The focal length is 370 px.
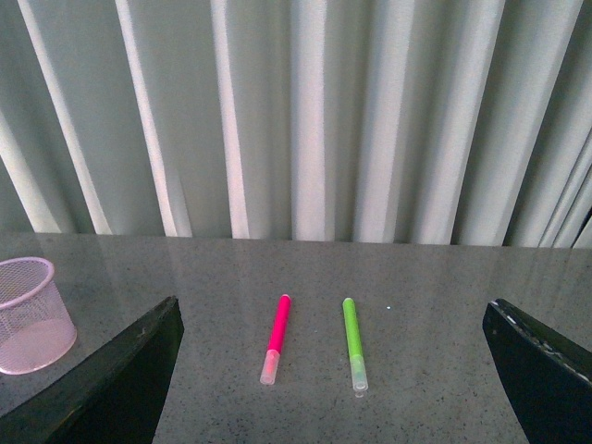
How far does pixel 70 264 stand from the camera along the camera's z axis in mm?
595

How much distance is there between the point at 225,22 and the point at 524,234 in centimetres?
58.6

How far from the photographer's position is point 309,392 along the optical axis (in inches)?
15.06

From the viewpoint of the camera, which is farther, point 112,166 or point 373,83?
point 112,166

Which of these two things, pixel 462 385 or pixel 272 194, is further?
pixel 272 194

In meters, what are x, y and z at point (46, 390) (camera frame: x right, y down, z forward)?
(-0.045, 0.030, 0.066)

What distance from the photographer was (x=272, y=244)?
654 mm

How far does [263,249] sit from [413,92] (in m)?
0.34

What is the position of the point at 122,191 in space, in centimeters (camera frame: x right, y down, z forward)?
(-31.0, -6.2, 65.4)

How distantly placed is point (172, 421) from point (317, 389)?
147mm

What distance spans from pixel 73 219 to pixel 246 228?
0.34 meters

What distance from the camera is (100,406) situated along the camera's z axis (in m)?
0.07

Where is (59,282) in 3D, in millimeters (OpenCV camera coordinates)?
(-359, 85, 553)

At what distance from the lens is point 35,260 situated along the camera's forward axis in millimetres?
416

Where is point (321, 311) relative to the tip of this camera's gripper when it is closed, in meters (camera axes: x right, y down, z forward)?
(0.025, 0.091, 0.392)

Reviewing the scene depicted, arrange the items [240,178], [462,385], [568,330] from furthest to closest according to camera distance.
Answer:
[240,178] → [568,330] → [462,385]

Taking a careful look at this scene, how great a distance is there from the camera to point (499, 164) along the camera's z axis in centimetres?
56.6

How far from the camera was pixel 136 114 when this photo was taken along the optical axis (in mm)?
591

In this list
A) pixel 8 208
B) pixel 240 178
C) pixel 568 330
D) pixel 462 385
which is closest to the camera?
pixel 462 385

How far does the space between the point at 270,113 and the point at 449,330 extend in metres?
0.41

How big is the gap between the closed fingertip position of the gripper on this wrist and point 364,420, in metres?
0.31

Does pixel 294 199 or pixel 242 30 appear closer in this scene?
pixel 242 30

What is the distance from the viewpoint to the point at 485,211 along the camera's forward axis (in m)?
0.61

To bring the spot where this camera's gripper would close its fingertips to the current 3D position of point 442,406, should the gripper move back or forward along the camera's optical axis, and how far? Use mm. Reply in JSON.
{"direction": "forward", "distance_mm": 267}

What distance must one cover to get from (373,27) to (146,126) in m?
0.36

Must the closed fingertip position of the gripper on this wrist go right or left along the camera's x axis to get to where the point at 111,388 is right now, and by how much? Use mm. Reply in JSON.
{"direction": "left", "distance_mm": 43}

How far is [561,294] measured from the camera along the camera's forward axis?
524mm
